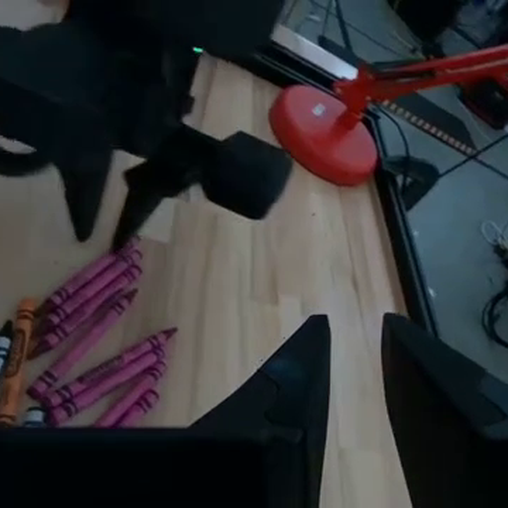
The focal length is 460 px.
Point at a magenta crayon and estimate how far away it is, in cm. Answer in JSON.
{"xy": [107, 318], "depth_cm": 28.7}
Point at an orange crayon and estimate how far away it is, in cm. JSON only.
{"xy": [11, 383], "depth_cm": 23.7}
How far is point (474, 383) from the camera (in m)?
0.07
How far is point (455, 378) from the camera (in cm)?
7.2
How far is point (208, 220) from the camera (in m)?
0.39
